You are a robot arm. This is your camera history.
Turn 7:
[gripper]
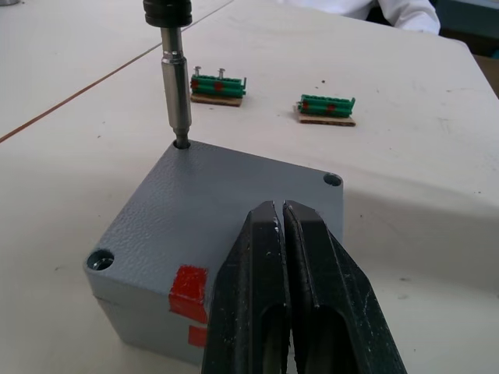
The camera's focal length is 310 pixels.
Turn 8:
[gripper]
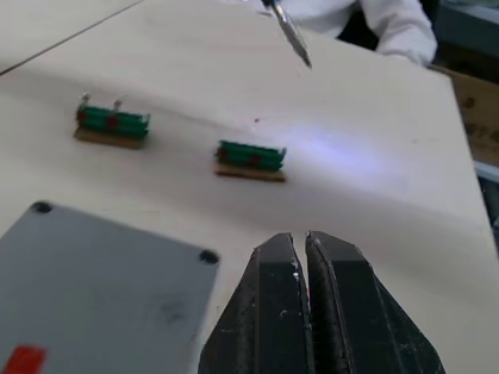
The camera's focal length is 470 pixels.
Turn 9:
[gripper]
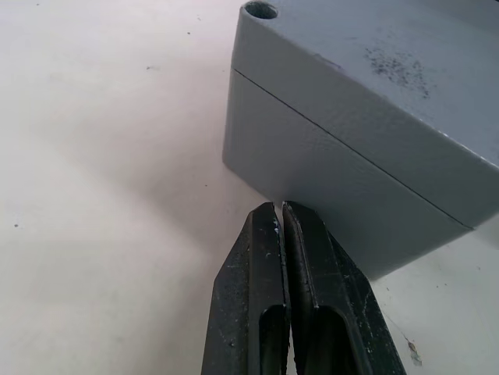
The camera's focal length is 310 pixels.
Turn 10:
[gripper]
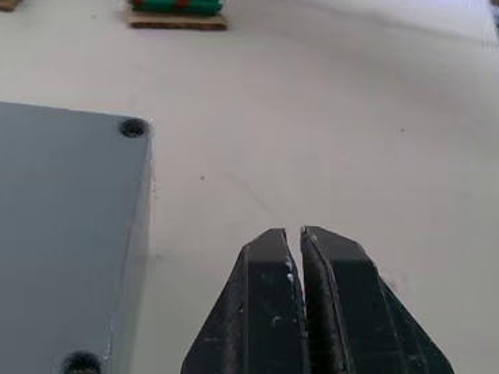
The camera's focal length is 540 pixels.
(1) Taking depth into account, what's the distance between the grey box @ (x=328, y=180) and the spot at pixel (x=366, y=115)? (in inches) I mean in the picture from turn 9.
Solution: 0.8 in.
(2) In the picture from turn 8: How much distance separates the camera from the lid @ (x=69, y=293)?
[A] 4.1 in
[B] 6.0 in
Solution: B
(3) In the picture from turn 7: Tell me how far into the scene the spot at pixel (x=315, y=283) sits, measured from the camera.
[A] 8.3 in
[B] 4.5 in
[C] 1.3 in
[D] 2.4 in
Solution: D
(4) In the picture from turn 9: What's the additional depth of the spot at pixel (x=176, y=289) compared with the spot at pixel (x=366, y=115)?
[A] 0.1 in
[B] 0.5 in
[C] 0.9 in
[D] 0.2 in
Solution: C
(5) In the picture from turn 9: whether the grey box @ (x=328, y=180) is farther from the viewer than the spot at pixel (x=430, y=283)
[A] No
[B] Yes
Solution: A
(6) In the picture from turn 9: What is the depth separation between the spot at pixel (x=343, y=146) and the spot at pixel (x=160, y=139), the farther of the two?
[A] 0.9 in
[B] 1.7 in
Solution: B
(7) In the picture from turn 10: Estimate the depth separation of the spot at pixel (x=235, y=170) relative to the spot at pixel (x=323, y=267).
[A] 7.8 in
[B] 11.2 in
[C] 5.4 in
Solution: C
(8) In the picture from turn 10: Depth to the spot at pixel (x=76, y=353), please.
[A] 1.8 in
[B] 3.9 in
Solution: B
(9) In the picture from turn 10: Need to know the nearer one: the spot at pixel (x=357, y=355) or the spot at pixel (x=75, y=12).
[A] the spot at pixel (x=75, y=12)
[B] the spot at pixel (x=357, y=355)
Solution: B
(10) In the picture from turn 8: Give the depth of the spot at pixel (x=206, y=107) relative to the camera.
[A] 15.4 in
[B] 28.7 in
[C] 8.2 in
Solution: A
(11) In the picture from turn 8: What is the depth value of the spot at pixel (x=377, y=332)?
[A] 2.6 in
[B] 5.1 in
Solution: A
